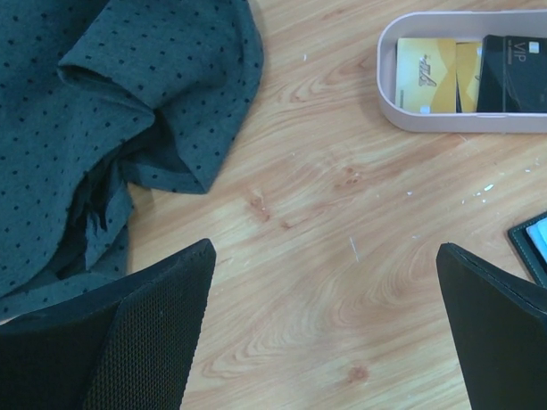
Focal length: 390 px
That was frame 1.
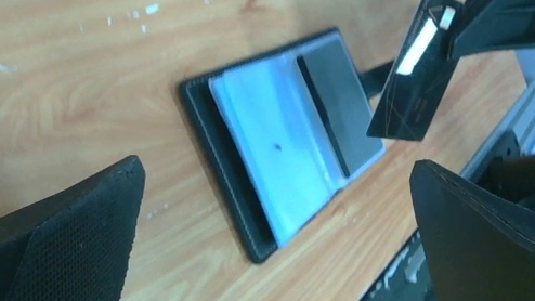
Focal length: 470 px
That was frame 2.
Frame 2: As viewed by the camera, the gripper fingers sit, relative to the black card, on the left.
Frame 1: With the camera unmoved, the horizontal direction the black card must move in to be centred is left.
